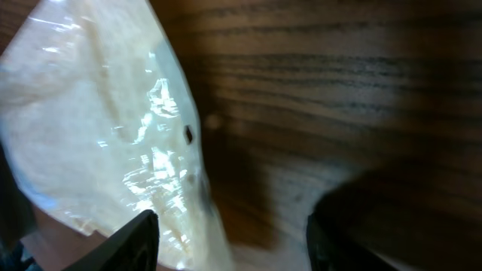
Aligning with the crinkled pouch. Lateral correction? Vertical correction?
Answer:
Pointing the fingers straight at the crinkled pouch calls for a shift of 0.064 metres to the left and 0.033 metres up.
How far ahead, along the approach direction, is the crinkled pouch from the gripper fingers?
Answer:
The crinkled pouch lies ahead of the gripper tips, along the gripper axis, by 0.033 metres.
